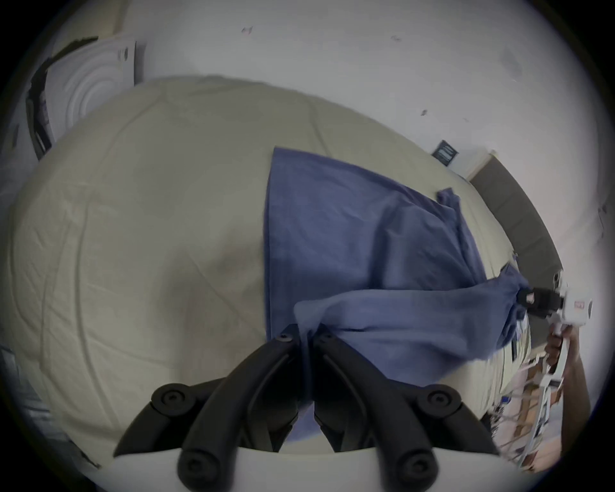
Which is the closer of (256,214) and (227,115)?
(256,214)

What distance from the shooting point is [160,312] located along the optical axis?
11.4 cm

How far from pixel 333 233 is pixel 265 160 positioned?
148mm

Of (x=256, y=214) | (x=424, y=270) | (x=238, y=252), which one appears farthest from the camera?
(x=424, y=270)

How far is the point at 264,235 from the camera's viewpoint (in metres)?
0.184

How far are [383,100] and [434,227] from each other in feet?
2.671

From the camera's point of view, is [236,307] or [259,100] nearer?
[236,307]

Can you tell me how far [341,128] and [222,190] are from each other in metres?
0.389

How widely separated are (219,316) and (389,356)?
0.527 ft

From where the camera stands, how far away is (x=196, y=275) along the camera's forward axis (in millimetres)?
141

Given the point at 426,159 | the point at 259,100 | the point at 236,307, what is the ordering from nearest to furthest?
the point at 236,307, the point at 259,100, the point at 426,159

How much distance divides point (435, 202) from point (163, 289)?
1.611 feet

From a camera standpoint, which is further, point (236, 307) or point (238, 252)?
point (238, 252)

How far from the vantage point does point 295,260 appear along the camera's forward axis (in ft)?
0.589

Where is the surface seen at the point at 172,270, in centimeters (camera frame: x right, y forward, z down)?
(-12.3, 13.4, 2.2)

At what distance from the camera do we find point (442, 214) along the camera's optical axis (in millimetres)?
337

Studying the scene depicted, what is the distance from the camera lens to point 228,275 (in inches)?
5.97

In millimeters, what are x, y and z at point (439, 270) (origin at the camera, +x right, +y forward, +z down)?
(214, 244, 38)

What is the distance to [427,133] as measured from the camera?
77.4 cm

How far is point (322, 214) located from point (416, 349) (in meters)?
0.193

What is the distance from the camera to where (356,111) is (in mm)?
647

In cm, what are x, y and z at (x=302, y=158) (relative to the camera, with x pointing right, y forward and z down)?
(-0.9, 26.8, -14.1)

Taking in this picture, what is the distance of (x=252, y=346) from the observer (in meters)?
0.129
